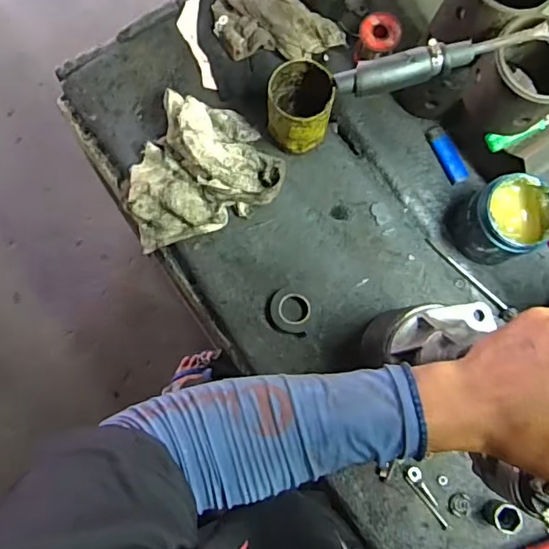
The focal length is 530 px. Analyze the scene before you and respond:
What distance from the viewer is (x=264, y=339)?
0.679 meters

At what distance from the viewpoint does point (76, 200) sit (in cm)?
153.9

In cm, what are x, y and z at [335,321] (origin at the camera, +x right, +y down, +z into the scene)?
(7.8, 6.1, 68.2)

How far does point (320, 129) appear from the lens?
64.6cm

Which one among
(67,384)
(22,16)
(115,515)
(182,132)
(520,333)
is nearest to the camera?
(115,515)

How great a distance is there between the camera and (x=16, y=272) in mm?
1516

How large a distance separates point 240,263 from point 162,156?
0.557 ft

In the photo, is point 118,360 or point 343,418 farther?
point 118,360

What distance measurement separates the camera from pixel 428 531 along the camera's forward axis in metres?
0.640

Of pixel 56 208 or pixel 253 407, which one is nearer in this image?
pixel 253 407

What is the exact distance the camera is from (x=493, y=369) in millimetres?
324

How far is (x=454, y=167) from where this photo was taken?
2.335 feet

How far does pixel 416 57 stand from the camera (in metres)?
0.471

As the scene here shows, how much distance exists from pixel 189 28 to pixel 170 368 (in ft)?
3.256

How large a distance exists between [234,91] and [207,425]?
517 mm

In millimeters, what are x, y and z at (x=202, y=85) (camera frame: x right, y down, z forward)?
(-99, -259, 724)

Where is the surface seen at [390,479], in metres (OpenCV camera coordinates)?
(0.143, 0.252, 0.651)

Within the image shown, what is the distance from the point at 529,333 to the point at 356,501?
40.8 cm

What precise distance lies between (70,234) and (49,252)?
0.259ft

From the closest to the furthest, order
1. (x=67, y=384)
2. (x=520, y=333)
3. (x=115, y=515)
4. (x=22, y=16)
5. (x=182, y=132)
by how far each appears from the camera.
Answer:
(x=115, y=515) → (x=520, y=333) → (x=182, y=132) → (x=67, y=384) → (x=22, y=16)

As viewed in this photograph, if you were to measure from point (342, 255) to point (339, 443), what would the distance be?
39.7cm

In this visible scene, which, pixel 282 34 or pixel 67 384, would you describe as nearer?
pixel 282 34

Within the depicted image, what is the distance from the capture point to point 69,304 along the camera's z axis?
4.945 ft
